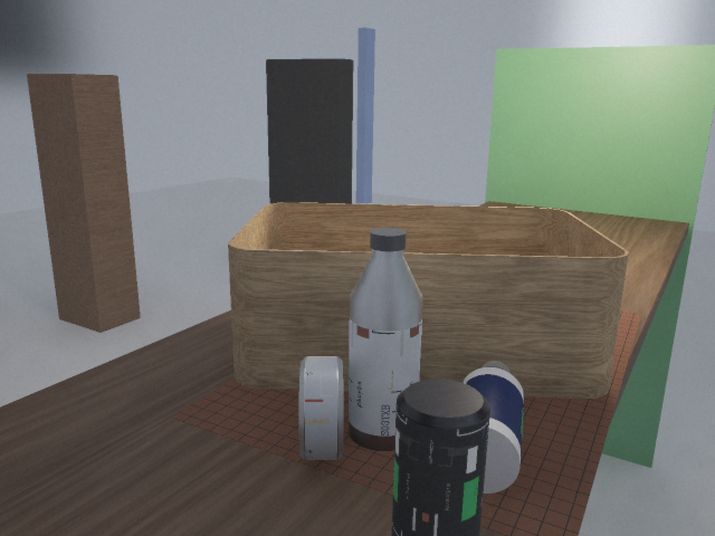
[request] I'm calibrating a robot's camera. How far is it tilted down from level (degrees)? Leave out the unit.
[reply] 16
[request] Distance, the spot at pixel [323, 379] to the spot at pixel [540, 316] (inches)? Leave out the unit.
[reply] 9.5
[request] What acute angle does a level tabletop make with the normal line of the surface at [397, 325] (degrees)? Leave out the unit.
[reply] 0
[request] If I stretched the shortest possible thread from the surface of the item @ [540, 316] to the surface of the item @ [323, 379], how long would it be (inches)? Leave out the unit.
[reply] 2.6
